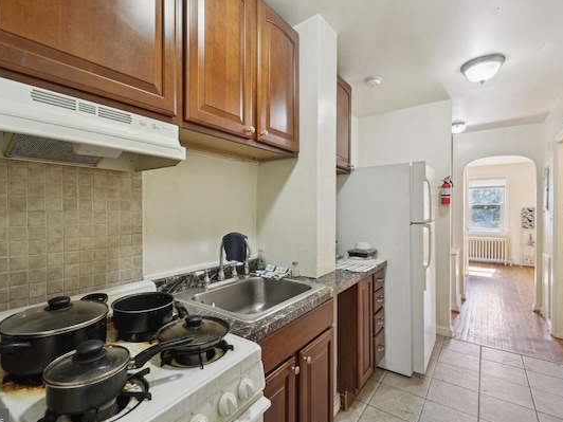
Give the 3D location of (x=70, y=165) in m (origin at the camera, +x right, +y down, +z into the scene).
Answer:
(-0.84, -0.18, 1.05)

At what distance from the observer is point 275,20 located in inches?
61.3

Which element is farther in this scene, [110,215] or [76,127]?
[110,215]

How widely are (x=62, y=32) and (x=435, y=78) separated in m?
2.75

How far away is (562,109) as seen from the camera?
9.14 ft

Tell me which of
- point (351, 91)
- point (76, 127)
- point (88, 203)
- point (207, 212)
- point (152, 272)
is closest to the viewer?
point (76, 127)

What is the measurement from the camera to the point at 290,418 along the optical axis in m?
1.21

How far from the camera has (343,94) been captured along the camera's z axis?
239cm

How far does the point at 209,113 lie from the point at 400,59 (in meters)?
1.77

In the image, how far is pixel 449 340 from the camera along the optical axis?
2.94 m

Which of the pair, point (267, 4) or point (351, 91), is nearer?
point (267, 4)

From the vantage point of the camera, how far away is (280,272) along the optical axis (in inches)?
68.0

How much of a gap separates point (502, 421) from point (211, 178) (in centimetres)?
238

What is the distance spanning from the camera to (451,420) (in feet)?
5.85

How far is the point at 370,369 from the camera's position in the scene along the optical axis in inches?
82.3

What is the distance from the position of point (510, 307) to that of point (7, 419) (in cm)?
501

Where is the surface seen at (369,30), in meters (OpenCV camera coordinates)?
(0.59, -1.21, 1.82)

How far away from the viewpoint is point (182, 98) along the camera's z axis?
1111mm

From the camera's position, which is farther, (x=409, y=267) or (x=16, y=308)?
(x=409, y=267)

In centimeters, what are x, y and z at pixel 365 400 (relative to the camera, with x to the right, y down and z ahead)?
(59, 133, 197)

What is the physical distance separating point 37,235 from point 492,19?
2.66 m

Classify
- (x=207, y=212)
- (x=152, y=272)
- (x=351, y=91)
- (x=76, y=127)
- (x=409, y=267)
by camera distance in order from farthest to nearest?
(x=351, y=91)
(x=409, y=267)
(x=207, y=212)
(x=152, y=272)
(x=76, y=127)

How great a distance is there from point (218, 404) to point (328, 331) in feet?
2.96
